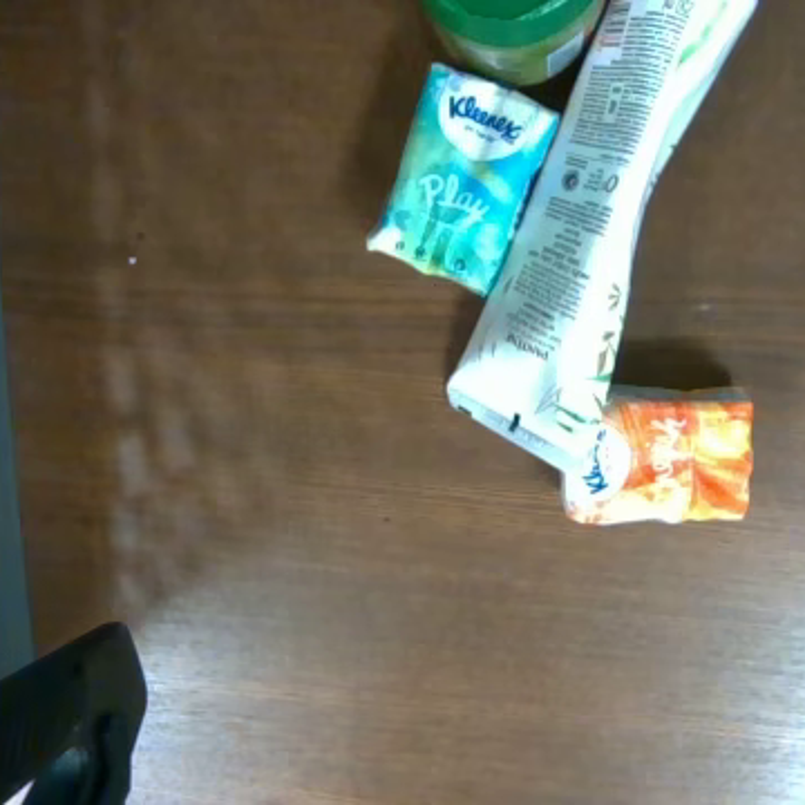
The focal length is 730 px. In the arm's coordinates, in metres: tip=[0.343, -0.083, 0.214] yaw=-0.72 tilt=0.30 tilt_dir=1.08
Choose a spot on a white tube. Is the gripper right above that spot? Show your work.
White tube: at (531, 379)
Spot straight below the gripper: (537, 414)
Offset right in the picture ≈ -0.003 m
Offset up in the picture ≈ 0.014 m
Picture right, in the arm's axes = (cos(yaw), sin(yaw)) = (cos(-0.72), sin(-0.72)) = (0.752, -0.659)
Picture up, in the arm's axes = (-sin(yaw), cos(yaw)) = (0.659, 0.752)
Move = offset right × picture right + offset up × picture up = -0.003 × (0.752, -0.659) + 0.014 × (0.659, 0.752) = (0.007, 0.013) m
New position = tip + move = (0.343, -0.083) + (0.007, 0.013) = (0.350, -0.070) m
Distance to move = √(0.007² + 0.013²) = 0.015 m
Lined up (within 0.02 m)? 0.015 < 0.02, so yes
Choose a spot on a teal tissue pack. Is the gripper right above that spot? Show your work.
Teal tissue pack: at (481, 135)
Spot straight below the gripper: (537, 414)
Offset right in the picture ≈ -0.023 m
Offset up in the picture ≈ 0.104 m
Picture right, in the arm's axes = (cos(yaw), sin(yaw)) = (cos(-0.72), sin(-0.72)) = (0.752, -0.659)
Picture up, in the arm's axes = (-sin(yaw), cos(yaw)) = (0.659, 0.752)
Move = offset right × picture right + offset up × picture up = -0.023 × (0.752, -0.659) + 0.104 × (0.659, 0.752) = (0.051, 0.093) m
New position = tip + move = (0.343, -0.083) + (0.051, 0.093) = (0.394, 0.010) m
Distance to move = √(0.051² + 0.093²) = 0.106 m
Lined up (within 0.02 m)? 0.106 ≥ 0.02, so no
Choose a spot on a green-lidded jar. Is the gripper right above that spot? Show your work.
Green-lidded jar: at (515, 36)
Spot straight below the gripper: (537, 414)
Offset right in the picture ≈ -0.009 m
Offset up in the picture ≈ 0.125 m
Picture right, in the arm's axes = (cos(yaw), sin(yaw)) = (cos(-0.72), sin(-0.72)) = (0.752, -0.659)
Picture up, in the arm's axes = (-sin(yaw), cos(yaw)) = (0.659, 0.752)
Move = offset right × picture right + offset up × picture up = -0.009 × (0.752, -0.659) + 0.125 × (0.659, 0.752) = (0.076, 0.100) m
New position = tip + move = (0.343, -0.083) + (0.076, 0.100) = (0.419, 0.017) m
Distance to move = √(0.076² + 0.100²) = 0.126 m
Lined up (within 0.02 m)? 0.126 ≥ 0.02, so no
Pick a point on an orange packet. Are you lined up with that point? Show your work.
Orange packet: at (669, 457)
Spot straight below the gripper: (537, 414)
Offset right in the picture ≈ 0.053 m
Offset up in the picture ≈ -0.018 m
Picture right, in the arm's axes = (cos(yaw), sin(yaw)) = (cos(-0.72), sin(-0.72)) = (0.752, -0.659)
Picture up, in the arm's axes = (-sin(yaw), cos(yaw)) = (0.659, 0.752)
Move = offset right × picture right + offset up × picture up = 0.053 × (0.752, -0.659) + (-0.018) × (0.659, 0.752) = (0.028, -0.048) m
New position = tip + move = (0.343, -0.083) + (0.028, -0.048) = (0.371, -0.131) m
Distance to move = √(0.028² + (-0.048)²) = 0.056 m
Lined up (within 0.02 m)? 0.056 ≥ 0.02, so no
